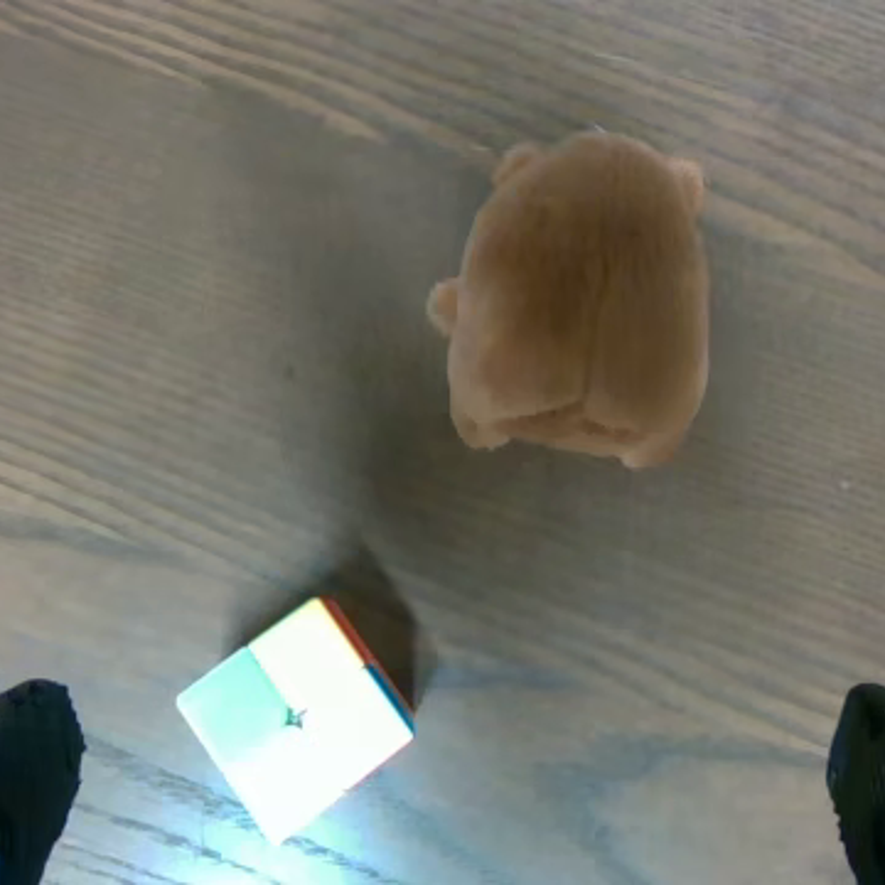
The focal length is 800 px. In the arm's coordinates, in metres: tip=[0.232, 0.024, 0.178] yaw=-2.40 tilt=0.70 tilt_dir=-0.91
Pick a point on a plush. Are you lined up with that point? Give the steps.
Plush: at (571, 315)
Where the gripper would land, going straight down: (407, 668)
Gap right in the image ≈ 0.044 m
Gap up in the image ≈ 0.100 m
Image right, in the arm's axes = (cos(yaw), sin(yaw)) = (cos(-2.40), sin(-2.40)) = (-0.737, -0.675)
Image up, in the arm's axes = (-sin(yaw), cos(yaw)) = (0.675, -0.737)
Move = gap right × image right + gap up × image up = 0.044 × (-0.737, -0.675) + 0.100 × (0.675, -0.737) = (0.035, -0.103) m
Target = tip + move = (0.232, 0.024) + (0.035, -0.103) = (0.267, -0.079) m
Distance to move = √(0.035² + (-0.103)²) = 0.109 m
Lined up (within 0.02 m)? 0.109 ≥ 0.02, so no
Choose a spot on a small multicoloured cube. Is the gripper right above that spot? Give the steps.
Small multicoloured cube: at (298, 714)
Where the gripper would land, going straight down: (407, 668)
Gap right in the image ≈ -0.031 m
Gap up in the image ≈ -0.011 m
Image right, in the arm's axes = (cos(yaw), sin(yaw)) = (cos(-2.40), sin(-2.40)) = (-0.737, -0.675)
Image up, in the arm's axes = (-sin(yaw), cos(yaw)) = (0.675, -0.737)
Move = gap right × image right + gap up × image up = -0.031 × (-0.737, -0.675) + (-0.011) × (0.675, -0.737) = (0.015, 0.029) m
Target = tip + move = (0.232, 0.024) + (0.015, 0.029) = (0.247, 0.053) m
Distance to move = √(0.015² + 0.029²) = 0.033 m
Lined up (within 0.02 m)? 0.033 ≥ 0.02, so no
